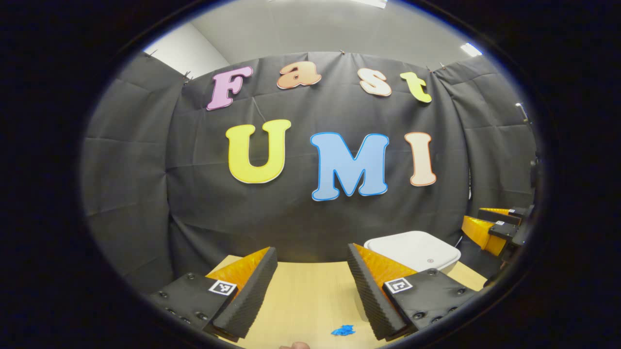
The surface at (225,201) — depth? Reply in plain English.
Its depth is about 0.55 m.
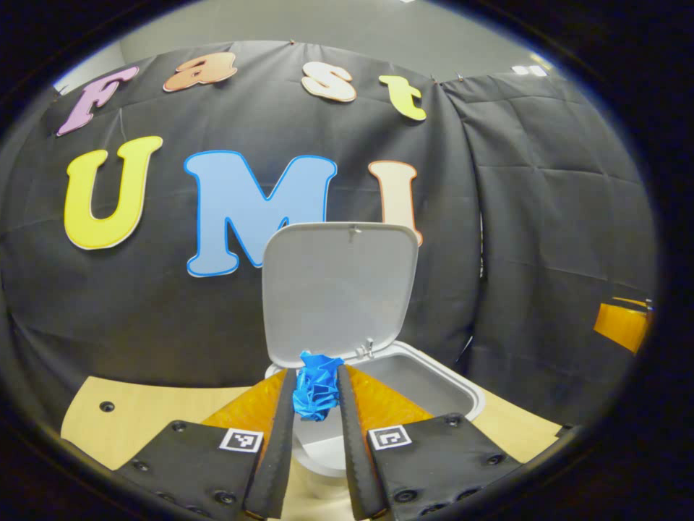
The surface at (215,168) — depth? Reply in plain English.
Its depth is about 0.47 m.
